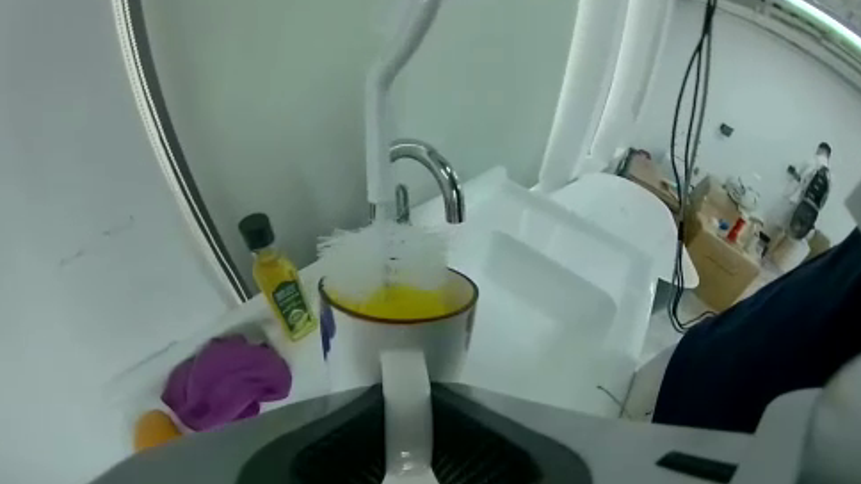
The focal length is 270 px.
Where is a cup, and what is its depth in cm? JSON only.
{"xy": [353, 335], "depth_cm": 11.0}
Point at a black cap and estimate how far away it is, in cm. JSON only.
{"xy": [255, 228], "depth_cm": 26.1}
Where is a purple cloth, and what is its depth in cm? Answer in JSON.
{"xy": [223, 383], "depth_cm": 31.5}
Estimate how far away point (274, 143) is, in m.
0.446
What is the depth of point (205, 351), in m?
0.316
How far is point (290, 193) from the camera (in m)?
0.519
